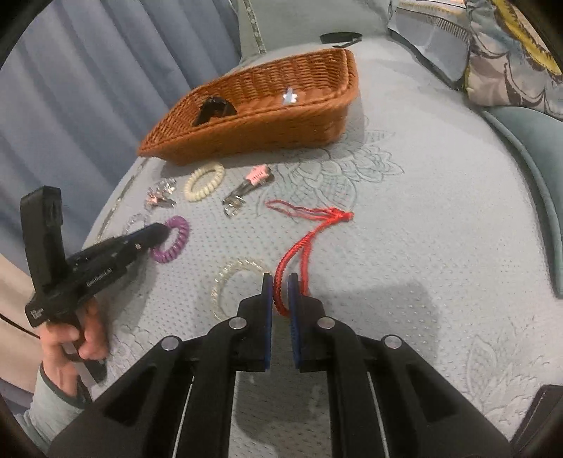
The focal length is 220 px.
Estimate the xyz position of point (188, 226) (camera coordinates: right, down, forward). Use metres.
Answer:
(-0.095, -0.003, 0.209)

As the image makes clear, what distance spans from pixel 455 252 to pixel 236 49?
1338 millimetres

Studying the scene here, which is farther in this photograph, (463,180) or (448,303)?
(463,180)

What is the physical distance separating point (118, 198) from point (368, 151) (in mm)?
441

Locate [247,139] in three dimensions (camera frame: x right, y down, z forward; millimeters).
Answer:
(-34, -91, 207)

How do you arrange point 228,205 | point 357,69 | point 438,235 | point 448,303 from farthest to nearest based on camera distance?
point 357,69
point 228,205
point 438,235
point 448,303

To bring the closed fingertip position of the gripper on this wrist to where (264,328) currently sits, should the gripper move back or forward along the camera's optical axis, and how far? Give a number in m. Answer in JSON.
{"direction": "back", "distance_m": 0.049}

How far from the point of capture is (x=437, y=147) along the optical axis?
16.9 cm

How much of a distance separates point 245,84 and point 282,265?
12.31 inches

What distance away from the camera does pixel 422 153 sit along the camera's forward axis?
17.0cm

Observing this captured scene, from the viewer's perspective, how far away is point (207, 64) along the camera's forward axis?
0.700 metres

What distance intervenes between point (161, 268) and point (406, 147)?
0.892ft

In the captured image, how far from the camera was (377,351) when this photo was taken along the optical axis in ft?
0.208

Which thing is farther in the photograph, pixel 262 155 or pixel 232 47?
pixel 232 47

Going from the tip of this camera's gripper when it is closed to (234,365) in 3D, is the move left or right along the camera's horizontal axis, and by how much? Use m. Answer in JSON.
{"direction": "left", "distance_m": 0.017}

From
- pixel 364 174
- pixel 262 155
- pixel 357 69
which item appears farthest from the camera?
pixel 357 69

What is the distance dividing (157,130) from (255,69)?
0.596 ft

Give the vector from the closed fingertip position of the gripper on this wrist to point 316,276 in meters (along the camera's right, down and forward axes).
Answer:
(0.022, -0.006, 0.011)

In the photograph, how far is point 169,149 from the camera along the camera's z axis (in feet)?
0.718

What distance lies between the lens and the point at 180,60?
0.591m

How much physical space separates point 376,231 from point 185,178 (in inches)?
9.39

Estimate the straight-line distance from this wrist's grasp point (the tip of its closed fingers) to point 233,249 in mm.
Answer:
62

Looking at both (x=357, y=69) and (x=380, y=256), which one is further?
(x=357, y=69)

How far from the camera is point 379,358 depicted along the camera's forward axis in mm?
60

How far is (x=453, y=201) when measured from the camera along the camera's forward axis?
135 mm

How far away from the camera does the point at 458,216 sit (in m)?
0.128

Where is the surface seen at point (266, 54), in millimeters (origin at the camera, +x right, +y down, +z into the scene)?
(-65, -807, 763)
